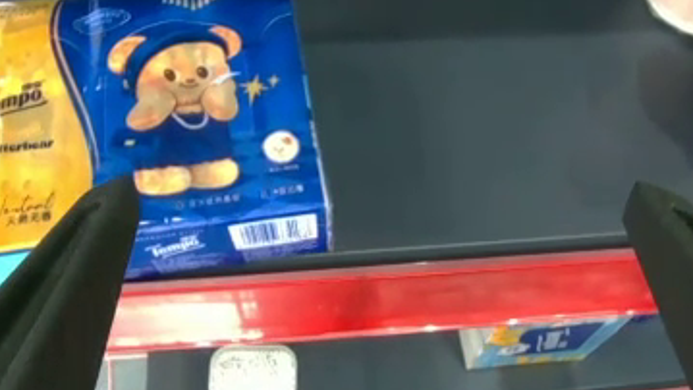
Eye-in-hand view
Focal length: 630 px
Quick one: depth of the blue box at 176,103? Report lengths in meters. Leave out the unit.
0.284
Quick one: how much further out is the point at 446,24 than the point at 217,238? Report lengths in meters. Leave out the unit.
0.107
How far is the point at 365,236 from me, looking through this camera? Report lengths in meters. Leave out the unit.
0.307
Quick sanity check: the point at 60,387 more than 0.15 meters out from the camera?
No.
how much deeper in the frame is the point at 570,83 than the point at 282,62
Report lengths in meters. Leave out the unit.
0.062
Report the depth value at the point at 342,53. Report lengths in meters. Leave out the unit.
0.365
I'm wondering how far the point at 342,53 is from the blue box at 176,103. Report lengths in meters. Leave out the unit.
0.117
